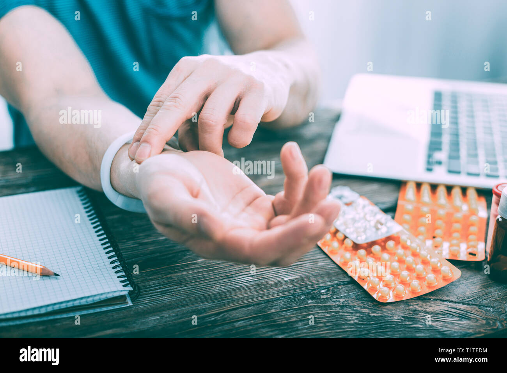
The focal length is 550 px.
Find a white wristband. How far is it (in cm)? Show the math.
Pixel: (107, 179)
Edges: (112, 141), (123, 208)
Size in the image = √((123 - 112)² + (208 - 141)²) = 68 px
Real size ≈ 5.5 cm
Depth = focal length × real size / size in the image = 550 × 5.5 / 68 = 44.5 cm
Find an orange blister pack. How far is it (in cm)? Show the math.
Pixel: (383, 253)
Edges: (331, 195), (437, 288)
Size in the image = √((437 - 331)² + (288 - 195)²) = 141 px
Real size ≈ 10.6 cm
Depth = focal length × real size / size in the image = 550 × 10.6 / 141 = 41.3 cm
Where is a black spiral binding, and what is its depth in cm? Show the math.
Pixel: (108, 241)
Edges: (80, 187), (136, 297)
Size in the image = √((136 - 80)² + (297 - 187)²) = 123 px
Real size ≈ 9.3 cm
Depth = focal length × real size / size in the image = 550 × 9.3 / 123 = 41.6 cm
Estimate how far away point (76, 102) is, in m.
0.516
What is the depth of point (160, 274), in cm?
39.8
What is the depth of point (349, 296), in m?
0.380
